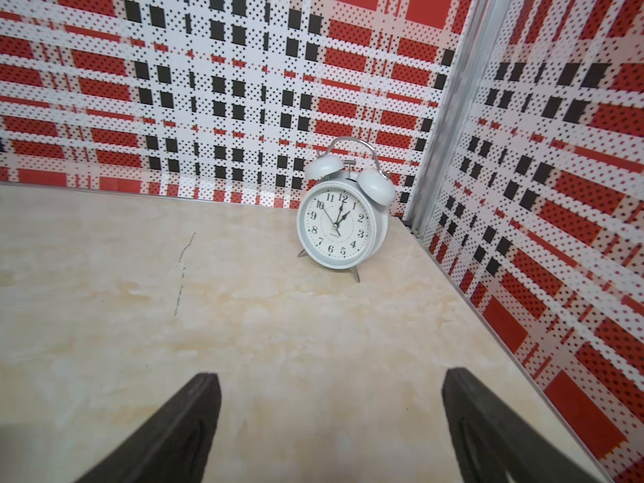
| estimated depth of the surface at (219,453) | 0.182 metres. |
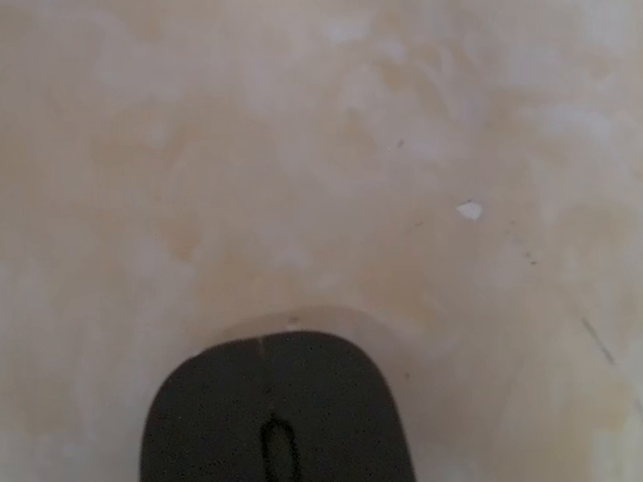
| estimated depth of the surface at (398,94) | 0.145 metres. |
